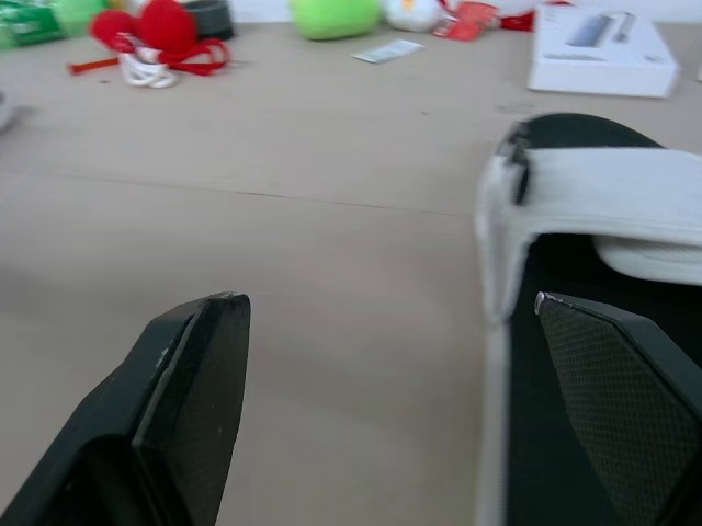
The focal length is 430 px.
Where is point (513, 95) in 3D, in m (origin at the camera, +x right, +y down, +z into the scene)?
(0.122, -0.127, 0.323)

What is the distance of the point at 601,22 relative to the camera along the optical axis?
1.206 ft

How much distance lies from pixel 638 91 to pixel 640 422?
326mm

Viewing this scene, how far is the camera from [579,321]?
8.3 cm

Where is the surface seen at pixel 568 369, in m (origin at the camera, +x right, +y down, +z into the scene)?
(0.044, 0.022, 0.087)

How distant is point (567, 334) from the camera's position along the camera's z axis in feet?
0.287

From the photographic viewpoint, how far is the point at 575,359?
85 mm

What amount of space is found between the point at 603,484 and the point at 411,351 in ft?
0.276

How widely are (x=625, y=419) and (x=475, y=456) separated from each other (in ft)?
0.211

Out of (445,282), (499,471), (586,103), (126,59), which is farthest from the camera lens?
(126,59)

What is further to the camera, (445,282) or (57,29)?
(57,29)

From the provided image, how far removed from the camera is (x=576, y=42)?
34.1 centimetres

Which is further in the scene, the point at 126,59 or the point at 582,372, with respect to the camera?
the point at 126,59

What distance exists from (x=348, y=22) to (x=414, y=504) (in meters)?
0.477

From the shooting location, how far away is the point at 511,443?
0.127 m

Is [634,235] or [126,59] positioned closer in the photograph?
[634,235]

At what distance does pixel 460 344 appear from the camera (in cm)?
15.6

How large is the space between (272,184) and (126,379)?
0.672 feet

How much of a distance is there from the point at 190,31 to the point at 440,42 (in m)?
0.263

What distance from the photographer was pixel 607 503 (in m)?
0.079

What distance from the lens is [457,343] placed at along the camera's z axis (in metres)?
0.157

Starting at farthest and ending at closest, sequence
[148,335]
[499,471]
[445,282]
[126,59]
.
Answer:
[126,59]
[445,282]
[499,471]
[148,335]

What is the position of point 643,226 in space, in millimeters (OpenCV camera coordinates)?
(97, -12, 141)
